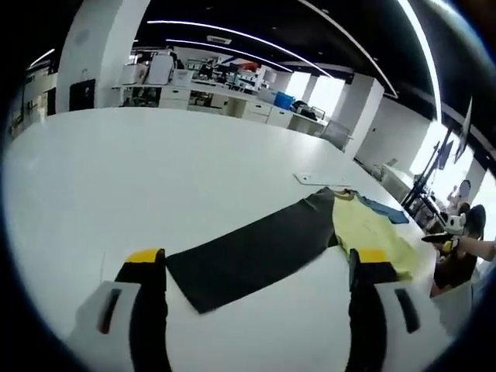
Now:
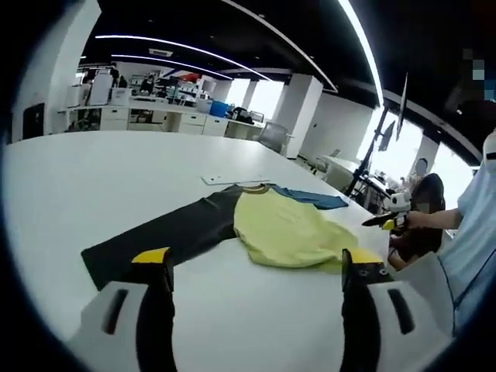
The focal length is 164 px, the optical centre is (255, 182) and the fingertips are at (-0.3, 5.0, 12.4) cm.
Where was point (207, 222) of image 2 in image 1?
[313, 226]
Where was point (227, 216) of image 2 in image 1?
[329, 221]
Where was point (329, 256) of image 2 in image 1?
[403, 272]
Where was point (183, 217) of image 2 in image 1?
[288, 218]
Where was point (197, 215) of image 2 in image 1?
[302, 217]
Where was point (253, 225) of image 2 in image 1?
[349, 233]
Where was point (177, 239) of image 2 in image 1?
[286, 242]
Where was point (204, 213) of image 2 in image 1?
[307, 216]
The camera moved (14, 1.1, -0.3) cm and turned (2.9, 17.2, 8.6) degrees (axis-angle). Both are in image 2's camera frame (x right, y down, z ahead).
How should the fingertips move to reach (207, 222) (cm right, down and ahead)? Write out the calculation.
Match in image 1: (313, 226)
Lens distortion: too large to triangulate
Estimated depth ≈ 33.7 cm
Right of the camera ≈ -10.5 cm
Down from the camera ≈ 8.8 cm
From the fingertips = (right, down, depth) − fingertips = (-10.5, 8.8, 33.7) − (-0.3, 5.0, 12.4) = (-10.2, 3.8, 21.3) cm
Between the fingers? no
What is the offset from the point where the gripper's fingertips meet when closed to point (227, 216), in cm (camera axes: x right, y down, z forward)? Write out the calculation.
Match in image 1: (329, 221)
Lens distortion: too large to triangulate
Estimated depth ≈ 37.9 cm
Right of the camera ≈ -6.7 cm
Down from the camera ≈ 8.2 cm
From the fingertips = (right, down, depth) − fingertips = (-6.7, 8.2, 37.9) − (-0.3, 5.0, 12.4) = (-6.4, 3.2, 25.5) cm
Between the fingers? no
